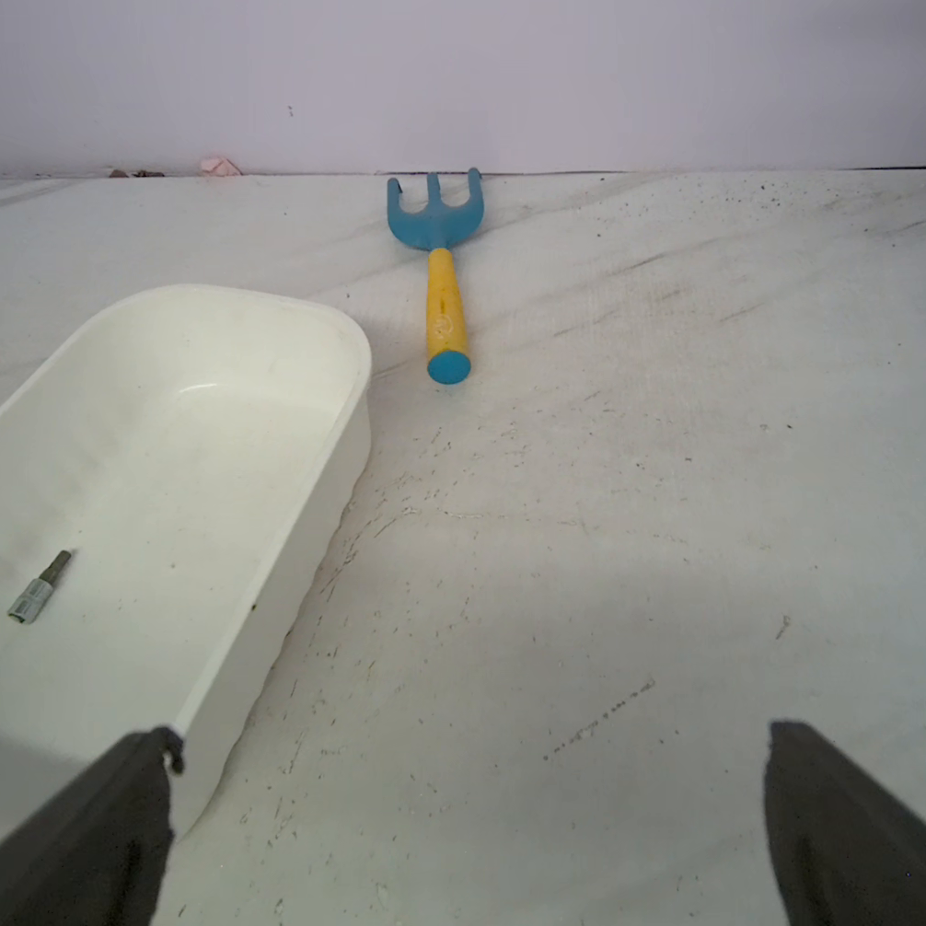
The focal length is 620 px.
**Question:** At what distance from the camera does the yellow handle appear? Answer in metres.
**Answer:** 0.359 m.

**Question:** left/right distance from the fingertips to the yellow handle
Answer in metres.
**Answer:** Left by 0.009 m.

